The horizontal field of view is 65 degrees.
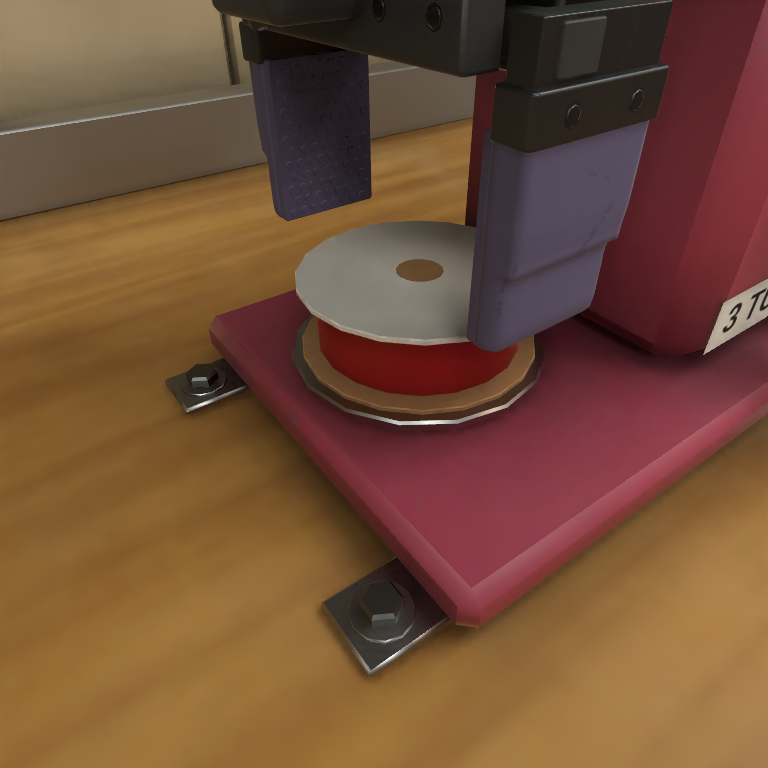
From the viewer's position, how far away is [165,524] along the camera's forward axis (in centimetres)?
18.3

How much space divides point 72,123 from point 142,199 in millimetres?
57

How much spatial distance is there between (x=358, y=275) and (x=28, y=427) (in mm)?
134

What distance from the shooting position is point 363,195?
0.229 m

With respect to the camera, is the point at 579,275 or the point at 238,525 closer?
the point at 579,275

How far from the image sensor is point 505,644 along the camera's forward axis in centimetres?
15.2

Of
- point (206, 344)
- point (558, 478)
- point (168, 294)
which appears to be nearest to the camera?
point (558, 478)

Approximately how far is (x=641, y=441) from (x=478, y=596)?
0.075m

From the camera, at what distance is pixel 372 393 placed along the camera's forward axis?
0.624 feet

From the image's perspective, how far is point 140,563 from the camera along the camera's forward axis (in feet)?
0.563

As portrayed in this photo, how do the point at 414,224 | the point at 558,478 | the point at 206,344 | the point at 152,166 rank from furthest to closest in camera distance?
the point at 152,166 > the point at 206,344 > the point at 414,224 > the point at 558,478

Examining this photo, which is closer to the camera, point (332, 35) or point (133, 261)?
point (332, 35)

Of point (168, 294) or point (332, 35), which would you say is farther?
point (168, 294)

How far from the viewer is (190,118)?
0.399 metres

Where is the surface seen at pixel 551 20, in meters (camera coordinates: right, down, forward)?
(0.029, -0.063, 0.103)

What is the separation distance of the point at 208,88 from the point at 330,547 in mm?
397

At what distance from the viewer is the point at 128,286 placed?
0.301m

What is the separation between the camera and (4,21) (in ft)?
1.176

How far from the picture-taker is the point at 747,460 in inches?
7.92

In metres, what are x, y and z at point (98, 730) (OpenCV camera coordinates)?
(-0.065, 0.079, 0.136)

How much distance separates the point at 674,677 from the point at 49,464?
0.198 metres

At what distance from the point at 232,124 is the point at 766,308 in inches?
13.92

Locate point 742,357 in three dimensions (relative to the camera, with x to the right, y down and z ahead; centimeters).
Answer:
(12.8, -0.9, 21.4)
